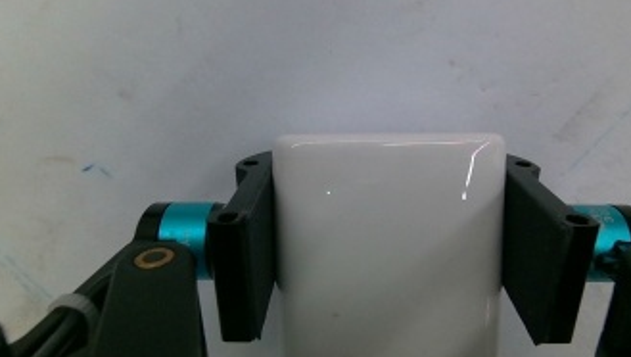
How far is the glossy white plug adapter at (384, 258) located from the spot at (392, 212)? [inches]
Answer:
0.3 inches
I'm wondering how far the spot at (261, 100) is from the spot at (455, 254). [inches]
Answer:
2.5 inches
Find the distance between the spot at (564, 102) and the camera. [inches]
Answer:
4.1 inches
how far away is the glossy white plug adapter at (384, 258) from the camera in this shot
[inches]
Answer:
2.9 inches
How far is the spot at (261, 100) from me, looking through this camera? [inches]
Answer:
4.3 inches
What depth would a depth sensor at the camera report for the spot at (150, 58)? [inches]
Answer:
4.4 inches
